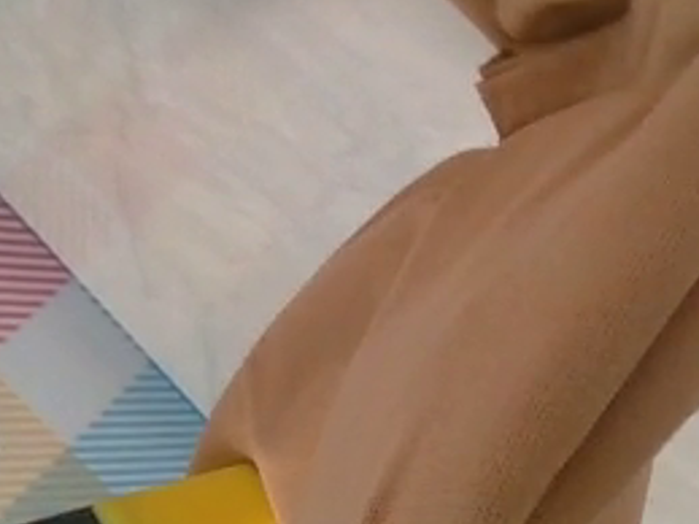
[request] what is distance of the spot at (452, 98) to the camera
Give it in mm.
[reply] 340 mm.
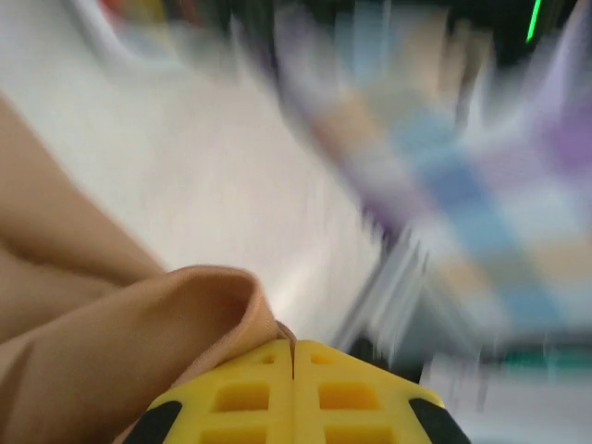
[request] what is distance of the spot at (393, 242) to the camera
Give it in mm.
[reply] 637 mm.
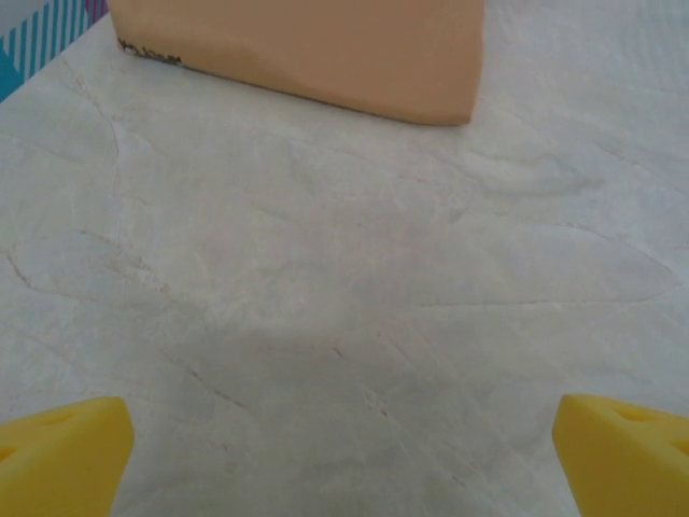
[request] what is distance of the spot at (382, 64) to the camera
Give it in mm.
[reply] 240 mm.
